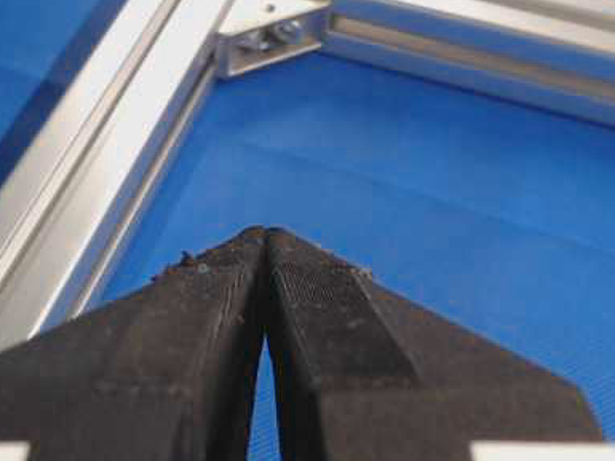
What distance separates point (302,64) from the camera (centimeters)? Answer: roughly 35.4 cm
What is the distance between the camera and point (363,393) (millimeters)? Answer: roughly 74 mm
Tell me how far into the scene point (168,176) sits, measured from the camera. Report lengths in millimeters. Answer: roughly 315 mm
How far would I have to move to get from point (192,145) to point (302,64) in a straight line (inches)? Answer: roughly 2.2 in
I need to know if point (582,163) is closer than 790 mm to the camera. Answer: yes
